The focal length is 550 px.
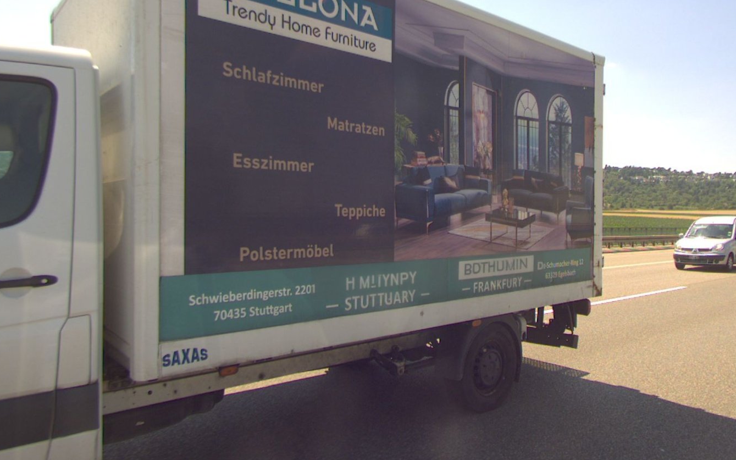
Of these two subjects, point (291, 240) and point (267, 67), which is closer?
point (267, 67)

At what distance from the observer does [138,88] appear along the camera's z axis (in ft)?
8.92

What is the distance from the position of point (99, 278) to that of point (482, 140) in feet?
8.78

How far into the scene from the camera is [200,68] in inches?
117

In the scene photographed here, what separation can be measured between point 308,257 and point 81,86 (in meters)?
1.37

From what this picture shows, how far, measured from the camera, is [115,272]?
258cm

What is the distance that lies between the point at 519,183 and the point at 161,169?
8.72 ft

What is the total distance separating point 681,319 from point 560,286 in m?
4.77

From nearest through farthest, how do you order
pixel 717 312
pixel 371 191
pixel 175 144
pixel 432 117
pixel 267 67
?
pixel 267 67, pixel 175 144, pixel 371 191, pixel 432 117, pixel 717 312

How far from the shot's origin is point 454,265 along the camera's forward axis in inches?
151

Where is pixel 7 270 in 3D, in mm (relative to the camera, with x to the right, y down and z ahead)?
(-1503, 163, 2320)

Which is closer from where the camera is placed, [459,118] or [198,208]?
[198,208]

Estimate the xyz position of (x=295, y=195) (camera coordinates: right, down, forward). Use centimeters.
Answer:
(-40, -18, 303)

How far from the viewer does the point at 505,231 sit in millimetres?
4216

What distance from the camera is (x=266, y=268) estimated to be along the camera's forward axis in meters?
2.90

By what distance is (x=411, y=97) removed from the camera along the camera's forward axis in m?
3.55

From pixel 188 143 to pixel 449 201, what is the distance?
1.77 meters

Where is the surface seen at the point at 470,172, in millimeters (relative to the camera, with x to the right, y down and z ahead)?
(750, -405, 3955)

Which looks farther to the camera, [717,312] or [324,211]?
[717,312]

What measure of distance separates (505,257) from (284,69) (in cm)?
222

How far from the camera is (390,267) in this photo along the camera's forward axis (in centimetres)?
347

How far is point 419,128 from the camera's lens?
3610 millimetres

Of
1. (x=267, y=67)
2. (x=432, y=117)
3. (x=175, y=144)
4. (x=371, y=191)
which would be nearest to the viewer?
(x=267, y=67)
